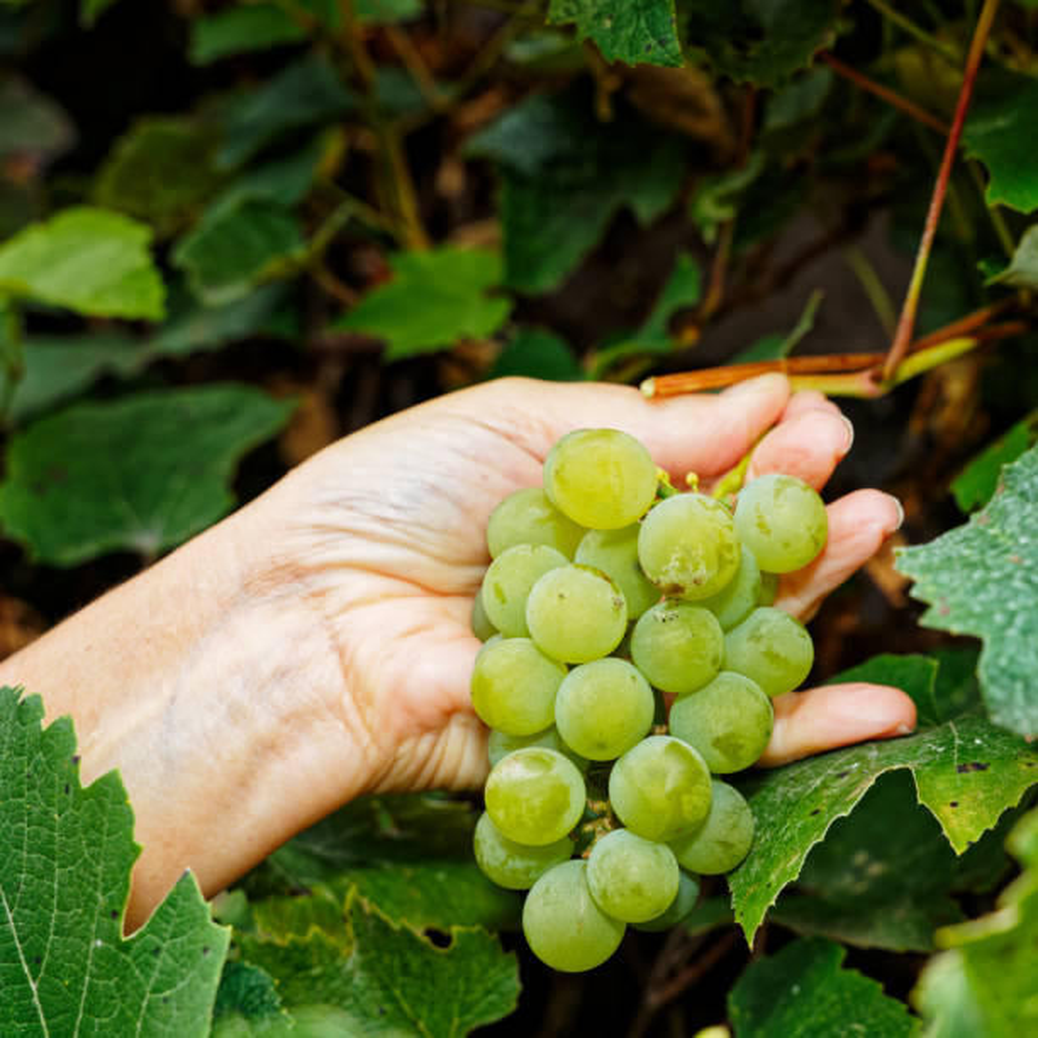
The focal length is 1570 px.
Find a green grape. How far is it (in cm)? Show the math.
Location: (601, 479)
Opposite edges: (545, 463), (655, 492)
Apparent span = sqrt((655 - 545)^2 + (492 - 463)^2) = 114 px
True span ≈ 2.6 cm
Distance from the camera = focal length * true span / apparent span = 1570 * 2.6 / 114 = 35.8 cm
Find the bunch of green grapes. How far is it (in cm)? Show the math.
Location: (630, 684)
Opposite edges: (574, 969), (645, 450)
Apparent span = sqrt((645 - 574)^2 + (969 - 450)^2) = 524 px
True span ≈ 11.9 cm
Distance from the camera = focal length * true span / apparent span = 1570 * 11.9 / 524 = 35.7 cm
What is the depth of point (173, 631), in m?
0.428
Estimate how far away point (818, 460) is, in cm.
39.5
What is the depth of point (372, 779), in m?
0.418
